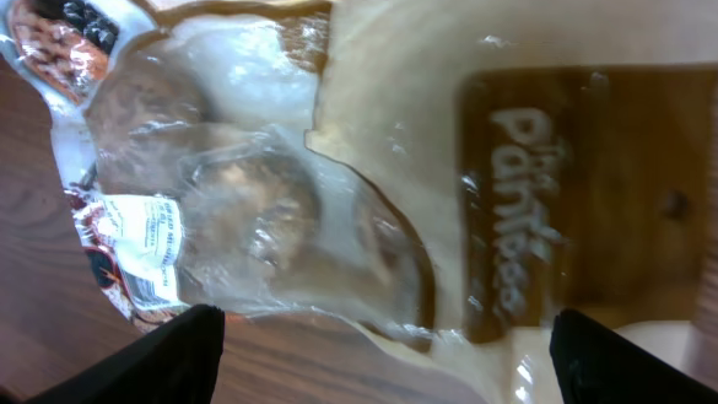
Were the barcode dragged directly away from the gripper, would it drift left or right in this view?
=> left
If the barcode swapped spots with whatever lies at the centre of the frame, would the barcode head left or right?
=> right
